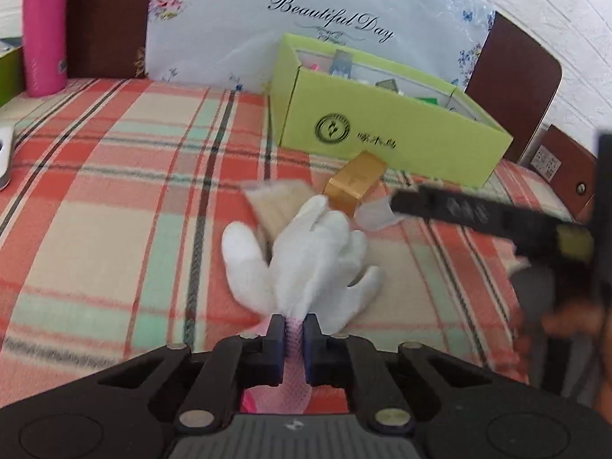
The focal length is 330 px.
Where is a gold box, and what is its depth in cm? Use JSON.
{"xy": [356, 180], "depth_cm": 28.0}
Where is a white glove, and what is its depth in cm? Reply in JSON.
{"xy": [316, 260], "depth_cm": 18.0}
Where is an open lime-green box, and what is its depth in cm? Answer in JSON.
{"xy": [388, 135], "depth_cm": 32.2}
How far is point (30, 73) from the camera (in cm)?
29.3
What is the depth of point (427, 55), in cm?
40.5
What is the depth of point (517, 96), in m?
0.452
